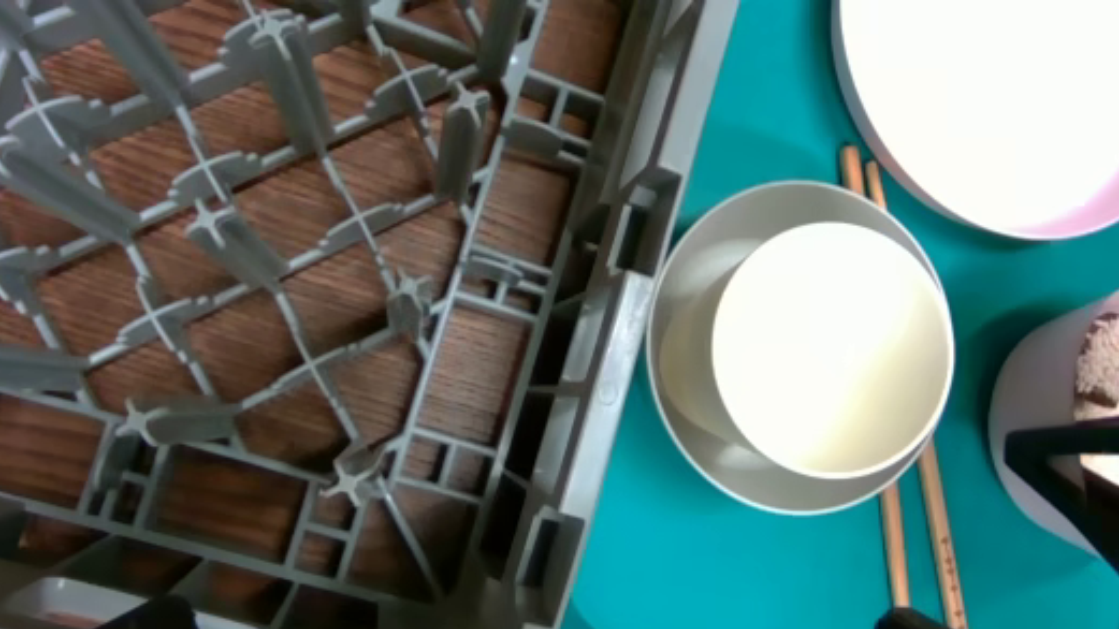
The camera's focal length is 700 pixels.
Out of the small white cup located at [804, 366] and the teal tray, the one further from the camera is the teal tray.
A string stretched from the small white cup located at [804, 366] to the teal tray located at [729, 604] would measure 13 centimeters.
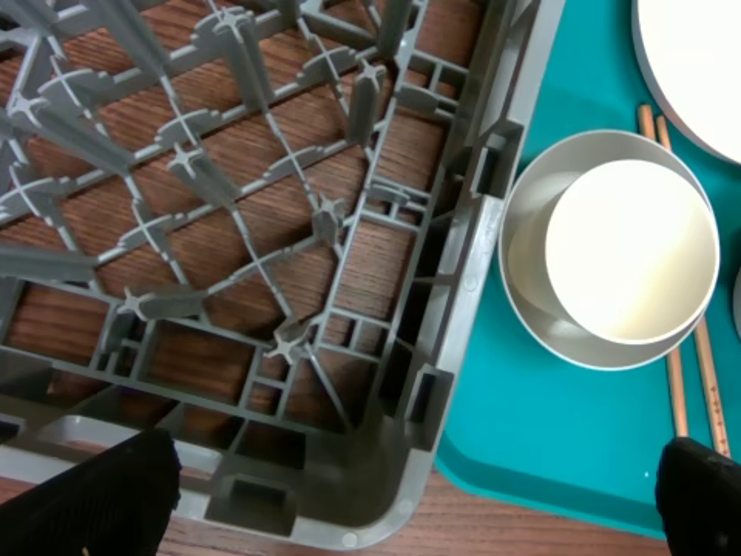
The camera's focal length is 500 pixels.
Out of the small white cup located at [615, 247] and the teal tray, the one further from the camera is the teal tray.
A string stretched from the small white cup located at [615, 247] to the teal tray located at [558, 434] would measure 13 centimeters.
